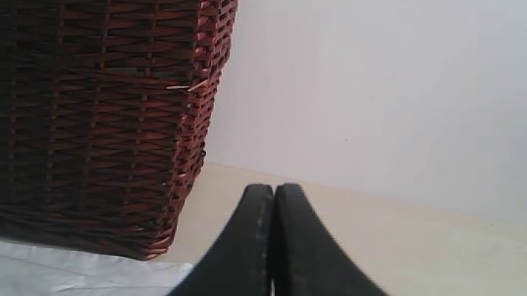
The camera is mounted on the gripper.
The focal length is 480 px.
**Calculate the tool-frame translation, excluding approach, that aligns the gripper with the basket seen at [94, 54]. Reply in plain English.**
The sideways and vertical offset from the gripper's axis to the basket seen at [94, 54] is 155 millimeters left and 56 millimeters down.

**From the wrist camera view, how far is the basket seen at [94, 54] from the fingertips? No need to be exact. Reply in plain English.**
Measured from the fingertips, the basket seen at [94, 54] is 361 millimeters away.

